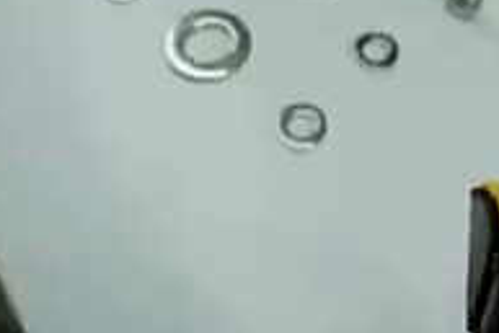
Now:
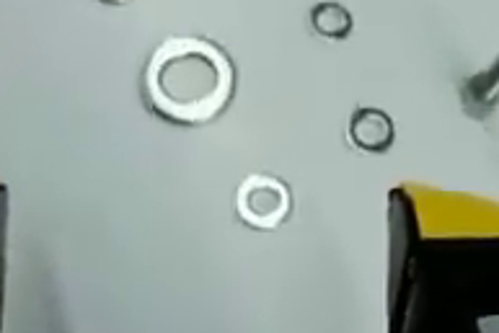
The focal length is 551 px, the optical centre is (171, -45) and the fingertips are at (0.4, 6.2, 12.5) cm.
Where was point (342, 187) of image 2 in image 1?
[363, 101]
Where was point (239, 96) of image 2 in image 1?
[254, 49]
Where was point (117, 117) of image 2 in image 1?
[153, 85]
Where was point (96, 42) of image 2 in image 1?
[118, 33]
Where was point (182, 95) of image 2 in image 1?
[204, 59]
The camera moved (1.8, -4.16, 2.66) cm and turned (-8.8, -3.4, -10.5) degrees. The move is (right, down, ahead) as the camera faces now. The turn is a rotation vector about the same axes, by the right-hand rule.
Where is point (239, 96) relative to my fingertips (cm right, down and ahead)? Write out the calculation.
Same point in image 1: (254, 49)
Lens distortion: small
With the camera's turn undone = (254, 49) rotated by (8.8, 3.4, 10.5) degrees = (275, -19)
Shift in y = -19 - 96 = -115 px
Pixels from centre = -19 - (-45) = 26 px
Depth = (focal length × move down - pixels from centre × move ahead) / shift = (551 × (-4.16) - 26 × 2.66) / (-115) = (-2292.16 - 69.16) / (-115) = -2361.32 / (-115) = 20.5 cm
Right of the camera ≈ 2.6 cm
Down from the camera ≈ 5.4 cm
Offset = (right, down, depth) - fingertips = (2.6, 5.4, 20.5) - (0.4, 6.2, 12.5) = (2.2, -0.8, 8.0) cm
Would the fingertips close on that exact spot? no
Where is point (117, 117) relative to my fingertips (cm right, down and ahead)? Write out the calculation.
Same point in image 1: (153, 85)
Lens distortion: small
With the camera's turn undone = (153, 85) rotated by (8.8, 3.4, 10.5) degrees = (170, -4)
Shift in y = -4 - 117 = -121 px
Pixels from centre = -4 - (-45) = 41 px
Depth = (focal length × move down - pixels from centre × move ahead) / shift = (551 × (-4.16) - 41 × 2.66) / (-121) = (-2292.16 - 109.06) / (-121) = -2401.22 / (-121) = 19.8 cm
Right of the camera ≈ -2.0 cm
Down from the camera ≈ 6.0 cm
Offset = (right, down, depth) - fingertips = (-2.0, 6.0, 19.8) - (0.4, 6.2, 12.5) = (-2.4, -0.2, 7.3) cm
Would the fingertips close on that exact spot? no
